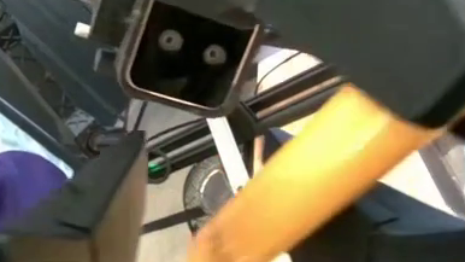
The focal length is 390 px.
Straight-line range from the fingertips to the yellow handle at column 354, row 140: 2 inches.
